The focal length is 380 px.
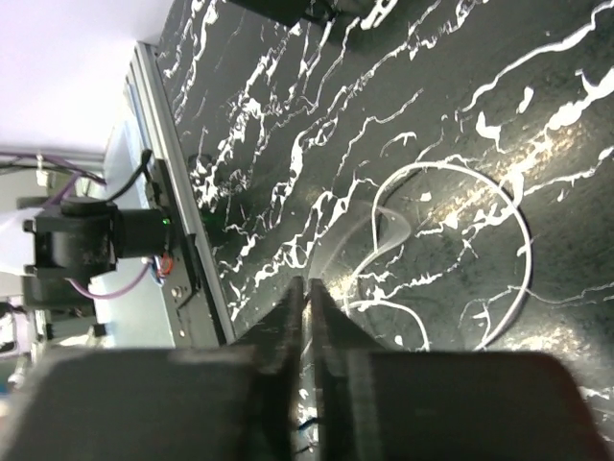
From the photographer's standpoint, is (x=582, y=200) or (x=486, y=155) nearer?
(x=582, y=200)

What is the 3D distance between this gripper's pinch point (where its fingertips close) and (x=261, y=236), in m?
0.201

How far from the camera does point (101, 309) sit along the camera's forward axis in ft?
2.775

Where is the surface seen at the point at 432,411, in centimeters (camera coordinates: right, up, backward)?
(1.0, -1.5, -3.1)

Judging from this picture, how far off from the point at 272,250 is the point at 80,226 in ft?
0.714

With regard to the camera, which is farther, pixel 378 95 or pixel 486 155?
pixel 378 95

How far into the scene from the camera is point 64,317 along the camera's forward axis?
1.755m

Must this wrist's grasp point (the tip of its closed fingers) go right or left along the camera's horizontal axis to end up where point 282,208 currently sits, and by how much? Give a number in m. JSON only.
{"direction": "left", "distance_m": 0.022}

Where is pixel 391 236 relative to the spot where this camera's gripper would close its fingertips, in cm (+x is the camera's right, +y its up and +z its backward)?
(5.2, 1.8, -8.6)

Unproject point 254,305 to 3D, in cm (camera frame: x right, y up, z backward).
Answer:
(-5.3, -6.8, -35.9)

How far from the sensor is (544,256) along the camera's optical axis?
0.171 meters

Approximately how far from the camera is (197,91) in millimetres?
430

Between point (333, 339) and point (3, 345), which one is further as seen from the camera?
point (3, 345)

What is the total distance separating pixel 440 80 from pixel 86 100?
2.133 feet

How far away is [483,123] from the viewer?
0.189 metres

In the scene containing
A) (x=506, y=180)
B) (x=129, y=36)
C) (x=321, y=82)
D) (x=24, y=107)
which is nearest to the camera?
(x=506, y=180)

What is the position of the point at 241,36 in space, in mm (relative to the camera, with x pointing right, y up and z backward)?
(-66, 188, -355)

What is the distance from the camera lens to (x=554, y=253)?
0.168 m

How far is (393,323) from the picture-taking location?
9.33 inches

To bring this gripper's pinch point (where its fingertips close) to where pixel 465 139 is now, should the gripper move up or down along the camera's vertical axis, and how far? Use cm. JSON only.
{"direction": "up", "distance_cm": 6.9}

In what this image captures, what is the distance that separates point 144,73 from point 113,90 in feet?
0.411

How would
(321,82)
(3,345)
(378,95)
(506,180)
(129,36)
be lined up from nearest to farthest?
(506,180) → (378,95) → (321,82) → (129,36) → (3,345)

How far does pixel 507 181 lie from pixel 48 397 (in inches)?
7.68

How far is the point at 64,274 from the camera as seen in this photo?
1.300ft

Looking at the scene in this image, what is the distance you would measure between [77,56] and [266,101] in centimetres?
42.4

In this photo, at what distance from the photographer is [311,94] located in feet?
0.935

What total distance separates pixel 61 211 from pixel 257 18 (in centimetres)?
28.2
